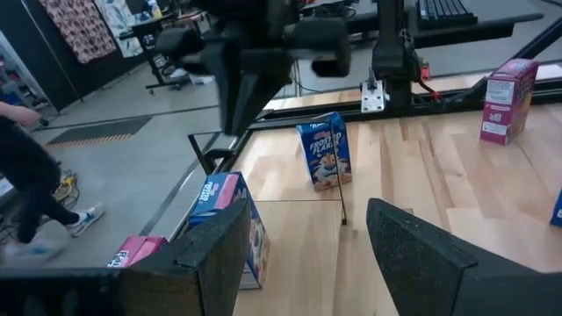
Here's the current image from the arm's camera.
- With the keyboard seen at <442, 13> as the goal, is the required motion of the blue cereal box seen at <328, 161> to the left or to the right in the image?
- Right.
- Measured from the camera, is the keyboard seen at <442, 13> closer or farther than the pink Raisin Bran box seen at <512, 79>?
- Farther.
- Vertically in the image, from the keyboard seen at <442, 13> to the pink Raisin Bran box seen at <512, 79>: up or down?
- Down.
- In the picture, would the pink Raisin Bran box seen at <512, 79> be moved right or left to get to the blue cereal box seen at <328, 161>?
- Left.
